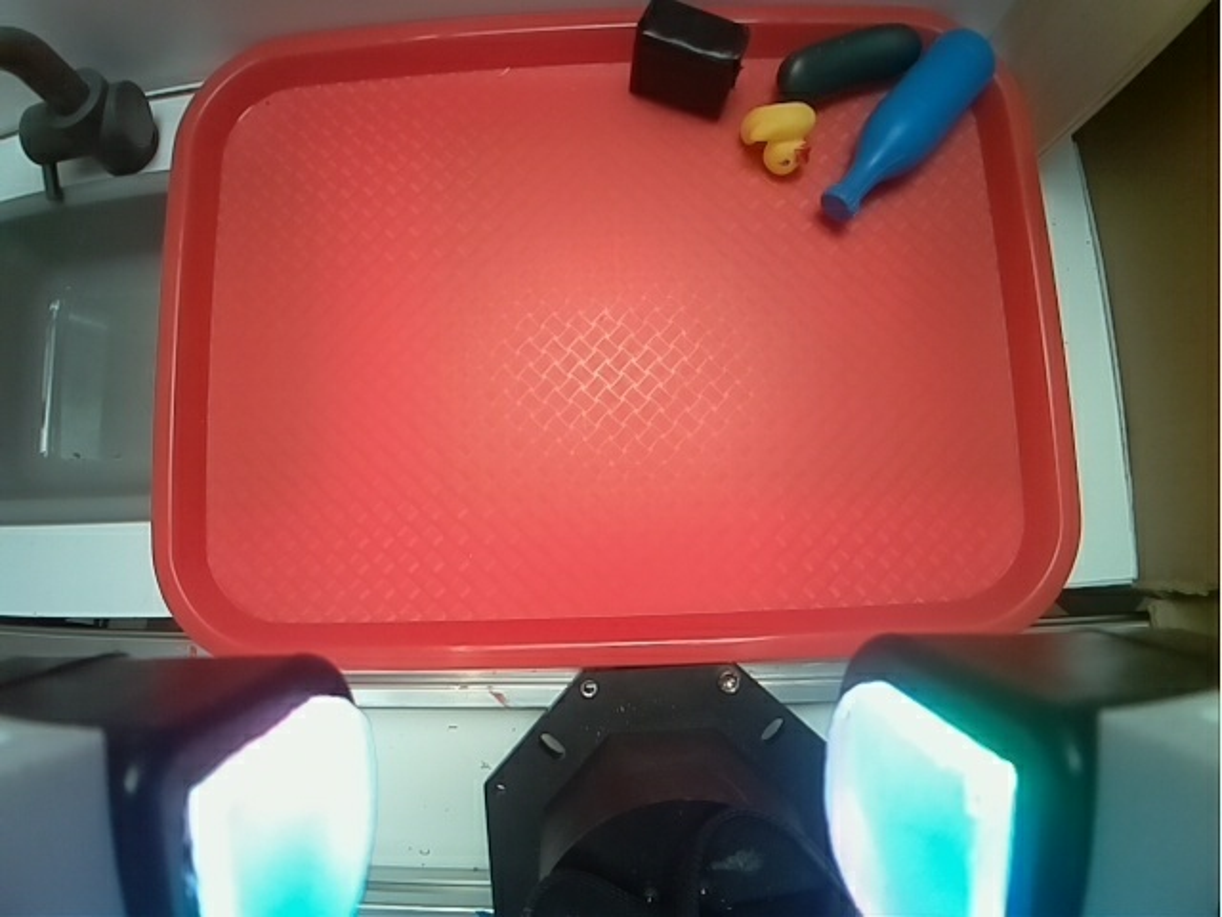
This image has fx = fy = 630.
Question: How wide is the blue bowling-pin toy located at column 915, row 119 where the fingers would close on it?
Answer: 3.4 centimetres.

